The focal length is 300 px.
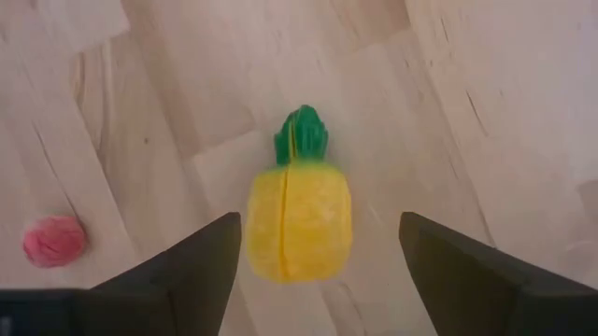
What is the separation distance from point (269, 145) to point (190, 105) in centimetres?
4.9

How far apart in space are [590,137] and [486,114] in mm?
50

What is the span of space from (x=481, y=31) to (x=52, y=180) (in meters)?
0.249

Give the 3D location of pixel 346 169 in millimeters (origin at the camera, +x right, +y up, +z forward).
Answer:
(26, 0, 159)

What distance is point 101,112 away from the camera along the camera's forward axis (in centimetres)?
17.1

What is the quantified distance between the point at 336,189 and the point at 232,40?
10.0 centimetres

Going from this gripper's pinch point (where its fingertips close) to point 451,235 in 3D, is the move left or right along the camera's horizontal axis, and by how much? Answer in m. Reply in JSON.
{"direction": "right", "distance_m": 0.033}

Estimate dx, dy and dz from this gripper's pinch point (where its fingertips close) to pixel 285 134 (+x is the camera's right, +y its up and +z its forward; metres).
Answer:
(-0.016, 0.035, 0.031)

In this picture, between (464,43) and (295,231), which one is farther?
(464,43)

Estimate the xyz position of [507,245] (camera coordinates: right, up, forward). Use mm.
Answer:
(108, -39, 152)

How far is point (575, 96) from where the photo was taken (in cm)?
14.7

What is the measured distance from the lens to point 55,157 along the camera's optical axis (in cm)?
17.5

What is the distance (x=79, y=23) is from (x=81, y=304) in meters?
0.193

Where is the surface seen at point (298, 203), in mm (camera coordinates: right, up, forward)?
(1, -13, 119)

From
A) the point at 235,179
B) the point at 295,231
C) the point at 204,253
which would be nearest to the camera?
the point at 204,253

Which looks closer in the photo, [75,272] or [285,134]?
[285,134]

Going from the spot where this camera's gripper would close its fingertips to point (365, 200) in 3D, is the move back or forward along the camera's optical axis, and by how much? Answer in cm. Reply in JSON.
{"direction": "forward", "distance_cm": 4.9}

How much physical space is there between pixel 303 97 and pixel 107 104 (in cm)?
11.1

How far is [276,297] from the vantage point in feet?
0.544

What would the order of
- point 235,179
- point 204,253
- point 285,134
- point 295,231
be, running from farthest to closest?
point 235,179 → point 285,134 → point 295,231 → point 204,253

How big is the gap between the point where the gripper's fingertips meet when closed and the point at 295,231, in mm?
15

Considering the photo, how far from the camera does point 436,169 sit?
154 millimetres

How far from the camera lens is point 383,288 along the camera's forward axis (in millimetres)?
160

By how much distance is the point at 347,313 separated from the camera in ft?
0.532

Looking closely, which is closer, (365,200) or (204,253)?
(204,253)

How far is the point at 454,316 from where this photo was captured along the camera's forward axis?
77 mm

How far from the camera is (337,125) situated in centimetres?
15.8
